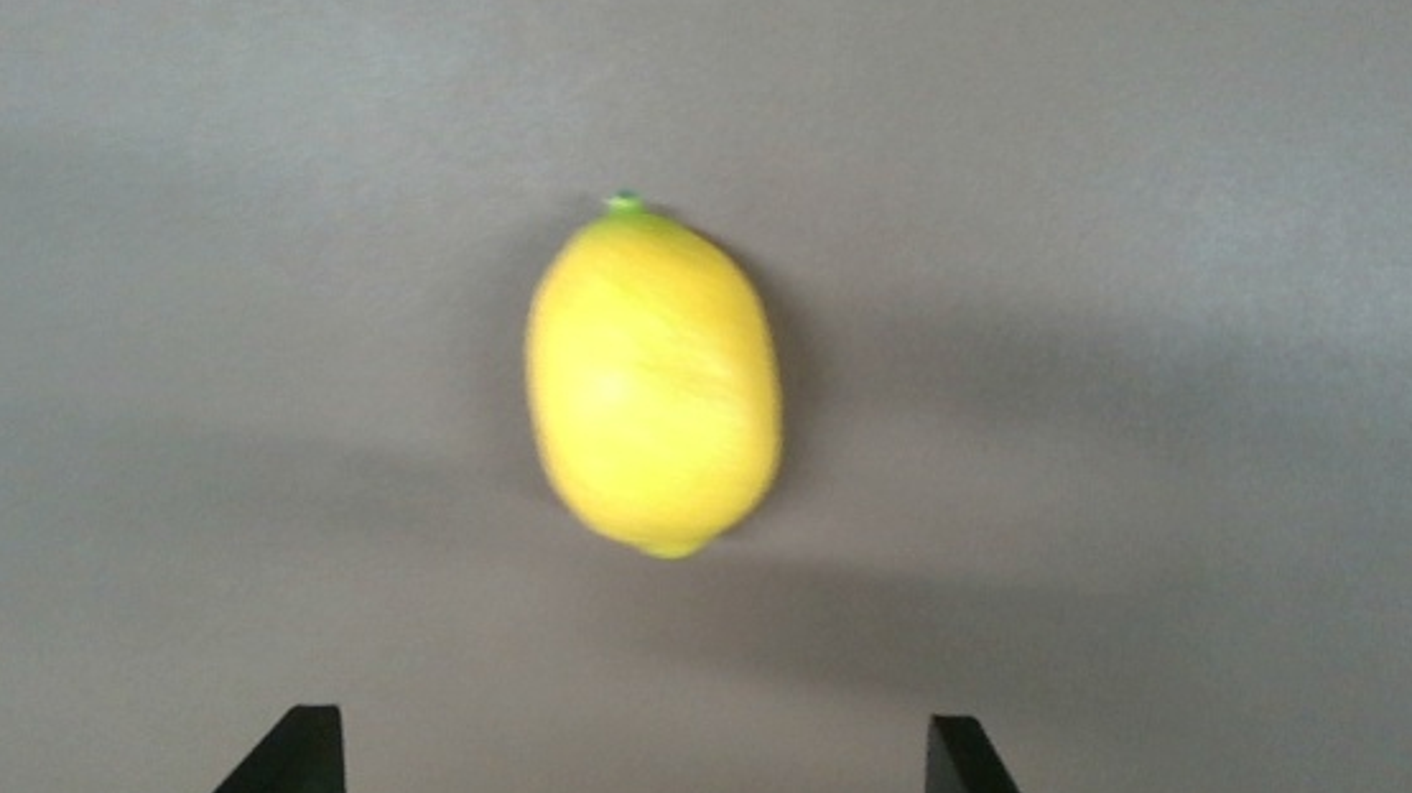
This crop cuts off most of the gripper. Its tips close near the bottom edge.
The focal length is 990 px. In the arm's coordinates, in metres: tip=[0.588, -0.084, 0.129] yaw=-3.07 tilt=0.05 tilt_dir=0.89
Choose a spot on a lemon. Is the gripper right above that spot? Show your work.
Lemon: pixel (653, 391)
Going straight down, the gripper lands at: (679, 542)
Gap right in the picture ≈ -0.001 m
Gap up in the picture ≈ 0.053 m
Picture right, in the arm's axes = (cos(yaw), sin(yaw)) = (cos(-3.07), sin(-3.07)) = (-0.997, -0.072)
Picture up, in the arm's axes = (-sin(yaw), cos(yaw)) = (0.072, -0.997)
Move = gap right × picture right + gap up × picture up = -0.001 × (-0.997, -0.072) + 0.053 × (0.072, -0.997) = (0.005, -0.053) m
Target = tip + move = (0.588, -0.084) + (0.005, -0.053) = (0.593, -0.137) m
Length of the move = √(0.005² + (-0.053)²) = 0.053 m
Lined up (within 0.02 m)? 0.053 ≥ 0.02, so no
